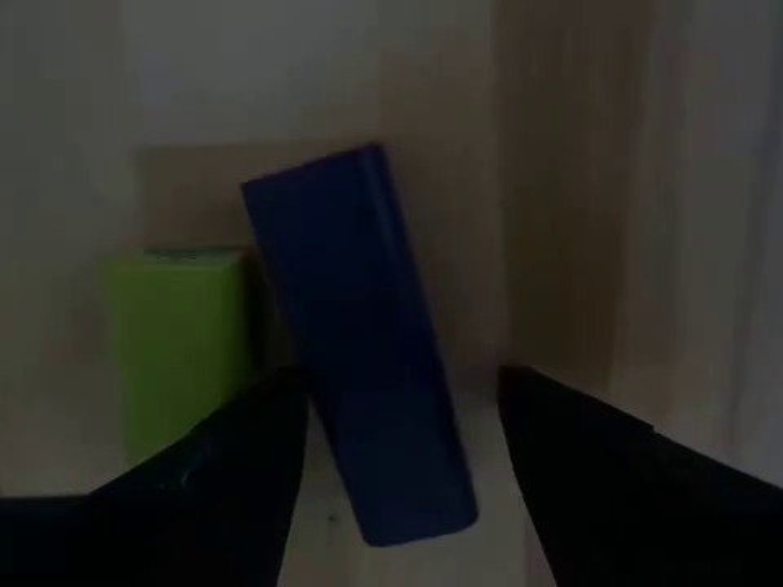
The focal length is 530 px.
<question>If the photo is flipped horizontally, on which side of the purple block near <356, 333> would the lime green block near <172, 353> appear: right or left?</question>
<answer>Right</answer>
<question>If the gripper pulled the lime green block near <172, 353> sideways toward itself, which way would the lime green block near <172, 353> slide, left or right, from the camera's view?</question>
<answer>Right</answer>
